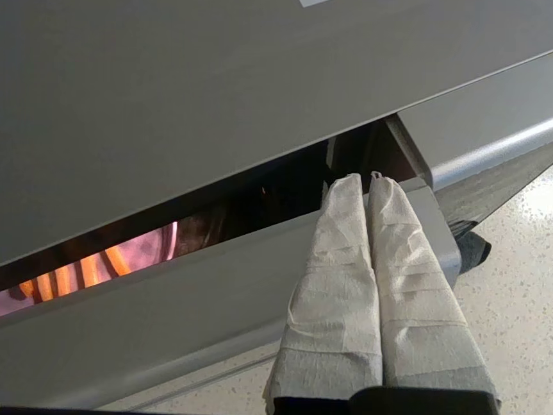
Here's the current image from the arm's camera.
What's the depth to the spot at [56, 79]?
A. 96 mm
B. 31 mm
C. 54 mm
D. 168 mm
D
Identify the one closer to the camera: the spot at [185, 283] or the spot at [5, 129].
A. the spot at [5, 129]
B. the spot at [185, 283]
B
Would you say the spot at [50, 399] lies more than 200 mm from where the camera is?
A. Yes
B. No
B
Estimate the camera's range to the spot at [333, 126].
A. 282 mm
B. 536 mm
C. 148 mm
C
Could you work out the distance between the spot at [119, 194] and the spot at [346, 9]?
A. 227 mm
B. 56 mm
C. 113 mm
C
From this vantage point, how far off is the spot at [119, 194]?
A. 148 mm
B. 231 mm
C. 360 mm
D. 562 mm
A
Length of the straight line joining the spot at [185, 283] and the spot at [50, 399]?
A. 143 mm
B. 50 mm
C. 85 mm
D. 29 mm
B
